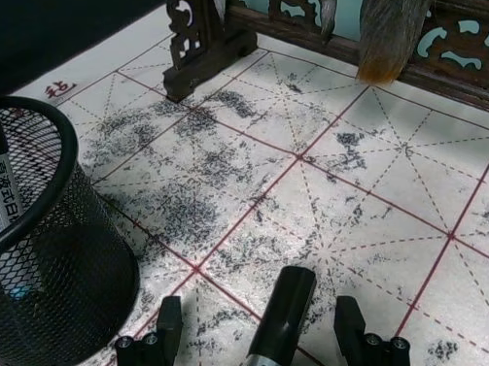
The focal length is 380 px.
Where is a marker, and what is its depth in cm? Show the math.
Location: (274, 348)
Opposite edges: (261, 322), (300, 335)
Size in the image = sqrt((300 - 261)**2 + (335 - 322)**2) = 41 px
Real size ~ 1.8 cm
Distance from the camera = focal length * real size / size in the image = 380 * 1.8 / 41 = 16.7 cm
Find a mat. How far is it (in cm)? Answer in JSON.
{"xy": [389, 198], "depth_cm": 22.7}
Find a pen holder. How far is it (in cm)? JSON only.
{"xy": [50, 285], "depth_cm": 14.2}
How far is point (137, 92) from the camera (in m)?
0.313
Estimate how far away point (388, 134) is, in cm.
26.1
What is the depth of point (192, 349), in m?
0.181
